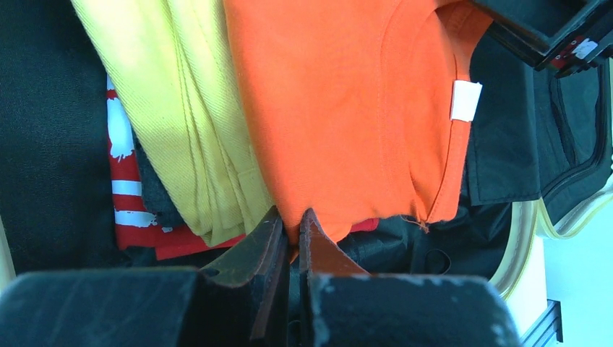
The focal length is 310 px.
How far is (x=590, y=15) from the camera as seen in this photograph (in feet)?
0.578

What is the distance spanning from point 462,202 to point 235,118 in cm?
28.0

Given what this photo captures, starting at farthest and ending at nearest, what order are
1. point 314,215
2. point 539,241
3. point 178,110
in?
point 539,241
point 178,110
point 314,215

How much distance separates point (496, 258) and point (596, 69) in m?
0.434

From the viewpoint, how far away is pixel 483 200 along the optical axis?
328mm

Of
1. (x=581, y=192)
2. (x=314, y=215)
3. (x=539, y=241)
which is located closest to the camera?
(x=314, y=215)

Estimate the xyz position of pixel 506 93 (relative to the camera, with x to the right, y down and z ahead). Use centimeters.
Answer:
(19.8, -8.2, 30.4)

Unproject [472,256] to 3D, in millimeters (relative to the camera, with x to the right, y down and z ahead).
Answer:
(174, 82, 322)

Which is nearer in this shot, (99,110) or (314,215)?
(314,215)

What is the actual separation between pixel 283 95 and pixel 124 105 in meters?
0.078

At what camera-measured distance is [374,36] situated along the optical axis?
17.9 centimetres

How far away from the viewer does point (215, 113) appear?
6.20 inches

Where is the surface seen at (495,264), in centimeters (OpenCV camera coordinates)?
(19.0, 8.6, 30.8)

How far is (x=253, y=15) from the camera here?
5.25 inches

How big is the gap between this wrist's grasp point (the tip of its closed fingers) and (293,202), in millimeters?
15

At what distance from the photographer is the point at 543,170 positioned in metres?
0.430

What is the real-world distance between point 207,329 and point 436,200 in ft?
0.683

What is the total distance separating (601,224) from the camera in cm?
57.7

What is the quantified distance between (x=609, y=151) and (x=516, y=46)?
19.40 inches

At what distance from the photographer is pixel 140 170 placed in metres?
0.173

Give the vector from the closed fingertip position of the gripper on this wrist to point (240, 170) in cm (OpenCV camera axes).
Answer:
(-3.0, -2.0, 1.9)

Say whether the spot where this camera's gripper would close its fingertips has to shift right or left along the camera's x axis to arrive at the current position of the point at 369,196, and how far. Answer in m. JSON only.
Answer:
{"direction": "right", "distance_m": 0.044}

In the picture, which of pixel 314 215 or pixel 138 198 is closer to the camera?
pixel 314 215

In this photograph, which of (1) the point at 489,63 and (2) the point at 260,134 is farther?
(1) the point at 489,63

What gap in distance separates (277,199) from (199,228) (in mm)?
67

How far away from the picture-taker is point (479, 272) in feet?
1.006

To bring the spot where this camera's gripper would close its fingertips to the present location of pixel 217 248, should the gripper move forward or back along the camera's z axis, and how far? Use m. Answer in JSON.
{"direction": "forward", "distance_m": 0.064}
